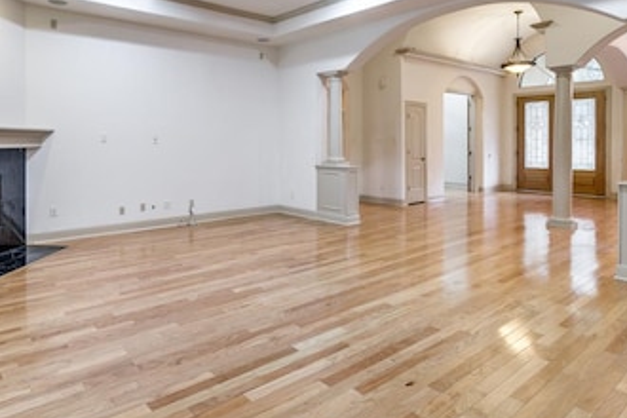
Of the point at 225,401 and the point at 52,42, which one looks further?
the point at 52,42

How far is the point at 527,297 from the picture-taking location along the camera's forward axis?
3.97 metres

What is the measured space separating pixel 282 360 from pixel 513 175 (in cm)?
1053

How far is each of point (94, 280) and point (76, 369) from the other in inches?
64.8

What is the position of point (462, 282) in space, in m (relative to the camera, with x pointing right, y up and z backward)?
(1.27, -0.60, -4.31)

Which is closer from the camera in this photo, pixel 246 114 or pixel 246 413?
pixel 246 413

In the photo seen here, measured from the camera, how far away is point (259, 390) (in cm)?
242

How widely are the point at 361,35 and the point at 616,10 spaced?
2.95 meters

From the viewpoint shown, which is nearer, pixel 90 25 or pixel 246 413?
pixel 246 413

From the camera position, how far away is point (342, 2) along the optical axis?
5752 millimetres

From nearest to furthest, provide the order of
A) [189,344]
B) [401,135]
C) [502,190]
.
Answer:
1. [189,344]
2. [401,135]
3. [502,190]

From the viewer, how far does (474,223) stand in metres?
7.32

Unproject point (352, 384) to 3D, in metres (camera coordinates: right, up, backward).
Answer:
(0.17, -0.89, -2.54)

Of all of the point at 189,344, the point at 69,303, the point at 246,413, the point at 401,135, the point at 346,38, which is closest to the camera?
the point at 246,413

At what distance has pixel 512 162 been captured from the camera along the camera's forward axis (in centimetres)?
1179

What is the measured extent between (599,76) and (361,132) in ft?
16.8

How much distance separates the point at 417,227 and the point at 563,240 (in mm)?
1778

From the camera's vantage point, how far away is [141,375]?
2500 millimetres

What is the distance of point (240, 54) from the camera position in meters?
7.07

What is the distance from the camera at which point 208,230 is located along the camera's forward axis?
20.8ft

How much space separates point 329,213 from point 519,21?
19.8 ft

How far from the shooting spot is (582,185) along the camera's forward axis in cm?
1053

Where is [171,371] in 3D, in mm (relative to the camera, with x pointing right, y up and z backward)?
(-805, -878, -2556)
